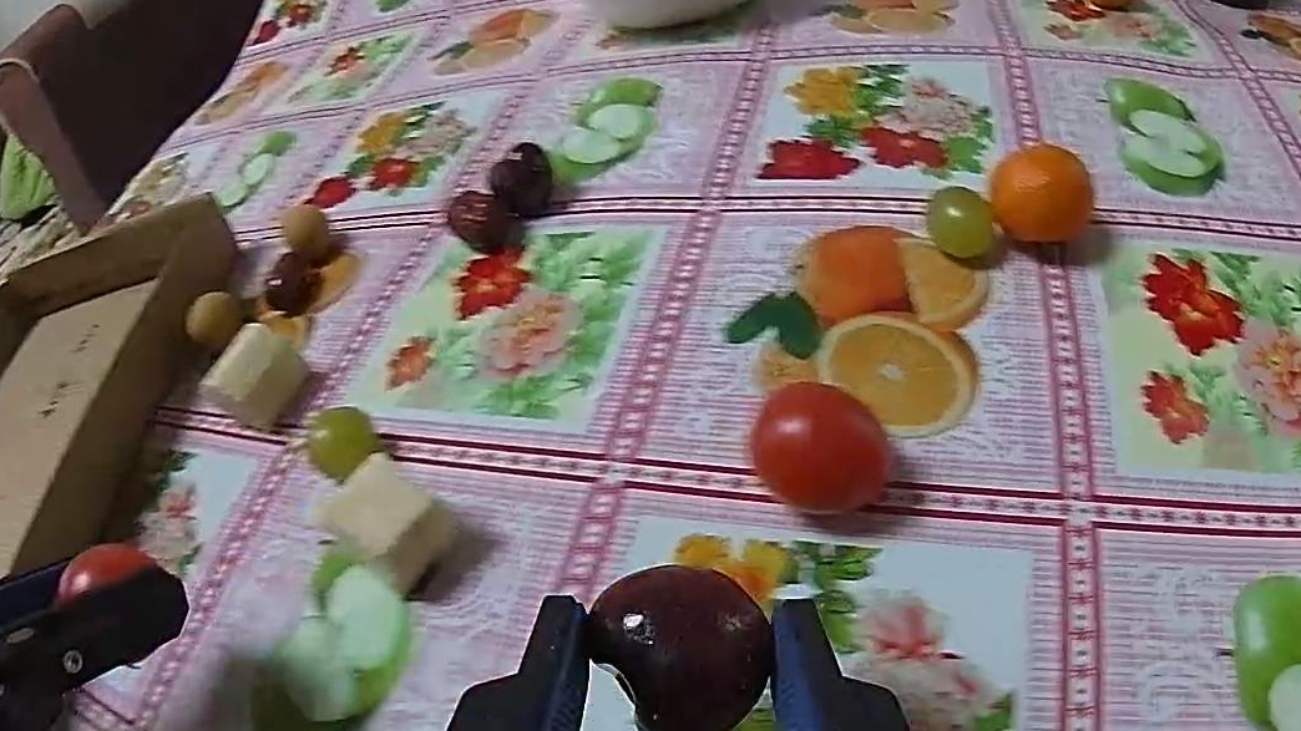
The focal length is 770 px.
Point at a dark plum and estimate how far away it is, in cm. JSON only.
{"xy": [681, 666], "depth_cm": 11.3}
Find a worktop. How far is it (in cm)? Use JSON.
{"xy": [1089, 437], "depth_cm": 18.4}
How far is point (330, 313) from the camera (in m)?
0.294
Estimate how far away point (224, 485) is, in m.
0.244
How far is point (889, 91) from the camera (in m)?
0.308
